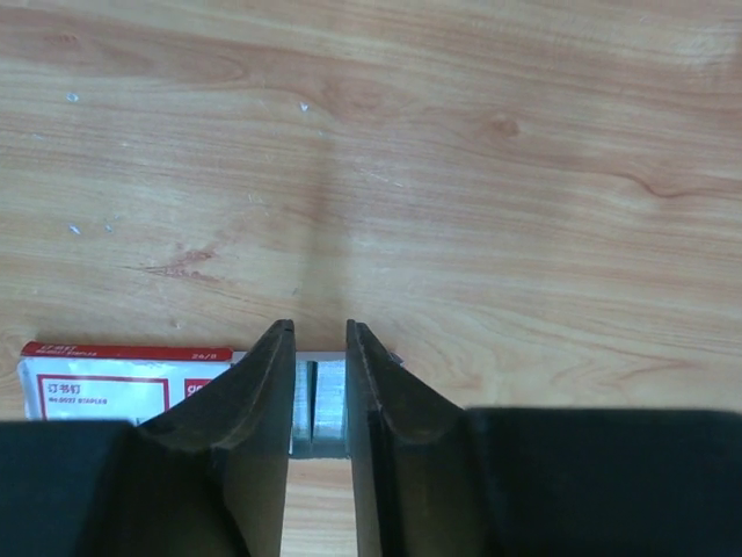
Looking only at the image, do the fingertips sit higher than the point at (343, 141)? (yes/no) no
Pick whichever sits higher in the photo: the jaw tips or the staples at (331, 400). the jaw tips
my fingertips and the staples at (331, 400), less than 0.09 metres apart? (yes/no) yes
